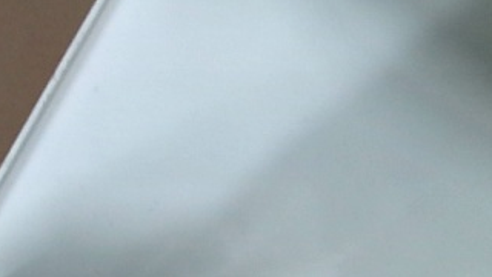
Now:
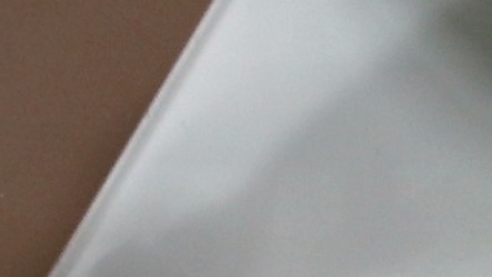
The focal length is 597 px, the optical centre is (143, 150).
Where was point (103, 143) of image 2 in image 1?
hidden
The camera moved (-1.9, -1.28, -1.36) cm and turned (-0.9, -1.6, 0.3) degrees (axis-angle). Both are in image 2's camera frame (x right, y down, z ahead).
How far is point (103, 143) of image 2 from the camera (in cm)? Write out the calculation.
Same point in image 1: hidden, so can't triangulate
Depth by eye ≈ 32.5 cm
